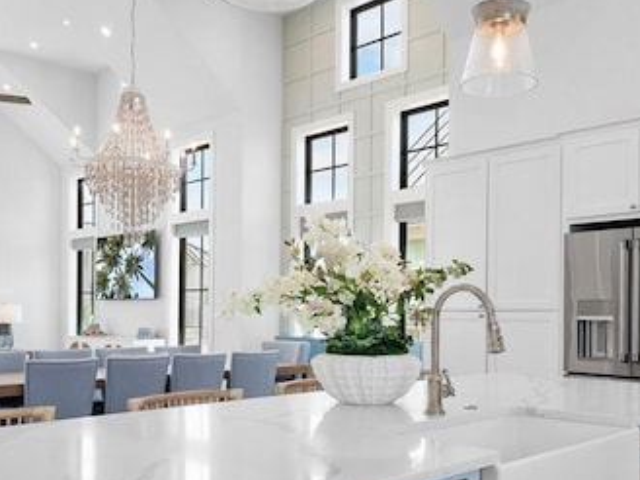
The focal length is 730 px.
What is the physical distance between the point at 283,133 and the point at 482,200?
3.82m

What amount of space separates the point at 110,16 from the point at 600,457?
290 inches

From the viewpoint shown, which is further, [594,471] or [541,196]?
[541,196]

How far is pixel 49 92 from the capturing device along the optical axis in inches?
399

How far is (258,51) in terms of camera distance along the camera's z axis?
329 inches

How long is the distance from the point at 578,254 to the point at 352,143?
370 centimetres

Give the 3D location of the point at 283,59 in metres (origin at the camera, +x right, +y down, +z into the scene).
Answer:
(-0.41, -2.06, 8.54)

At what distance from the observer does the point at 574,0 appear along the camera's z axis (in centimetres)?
504

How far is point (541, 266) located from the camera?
15.4 ft

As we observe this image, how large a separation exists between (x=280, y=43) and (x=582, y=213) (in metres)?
5.07

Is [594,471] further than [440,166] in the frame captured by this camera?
No

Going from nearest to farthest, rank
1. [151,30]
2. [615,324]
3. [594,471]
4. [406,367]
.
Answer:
[594,471] → [406,367] → [615,324] → [151,30]

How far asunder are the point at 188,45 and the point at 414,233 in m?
3.09

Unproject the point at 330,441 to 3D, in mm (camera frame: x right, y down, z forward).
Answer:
(25, 470, 1652)

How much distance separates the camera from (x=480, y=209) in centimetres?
509

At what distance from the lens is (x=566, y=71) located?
506 cm

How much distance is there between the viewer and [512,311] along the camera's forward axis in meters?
4.82

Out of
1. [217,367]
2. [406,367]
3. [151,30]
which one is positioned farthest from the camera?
[151,30]

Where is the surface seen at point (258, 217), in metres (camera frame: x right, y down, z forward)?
(-0.69, -0.24, 8.21)

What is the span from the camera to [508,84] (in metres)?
2.87

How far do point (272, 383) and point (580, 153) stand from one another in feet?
8.56

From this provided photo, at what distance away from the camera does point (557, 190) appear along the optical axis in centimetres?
467
